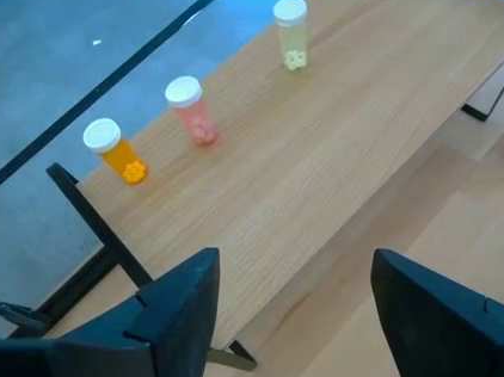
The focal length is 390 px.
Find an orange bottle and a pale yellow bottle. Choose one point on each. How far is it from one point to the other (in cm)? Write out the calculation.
Orange bottle: at (105, 142), depth ≈ 28.2 cm
Pale yellow bottle: at (292, 8), depth ≈ 30.8 cm
Difference in the image plane ≈ 17.8 cm
Depth difference = 30.8 − 28.2 = 2.6 cm
Distance = √(difference in the image plane² + depth difference²) = √(17.8² + 2.6²) = 18.0 cm
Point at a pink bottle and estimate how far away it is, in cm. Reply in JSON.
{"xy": [182, 90], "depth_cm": 28.9}
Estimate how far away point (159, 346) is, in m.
0.066
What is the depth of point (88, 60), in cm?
183.1
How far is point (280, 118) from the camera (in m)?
0.339
